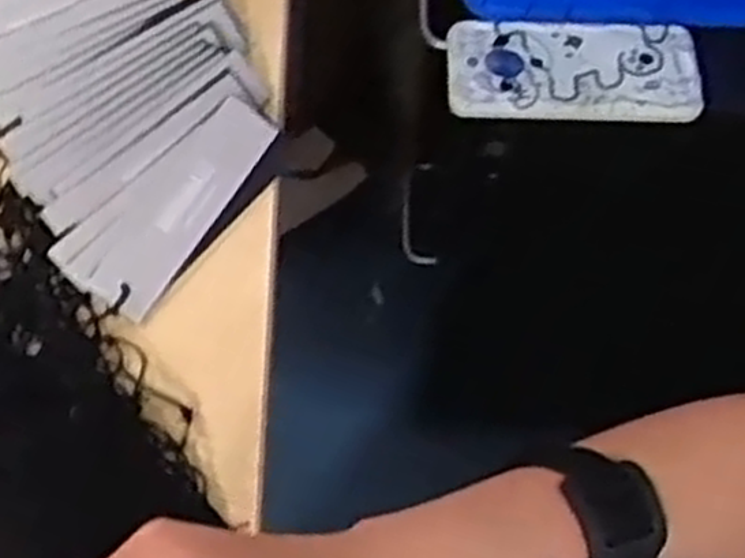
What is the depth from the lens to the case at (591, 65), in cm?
72.5
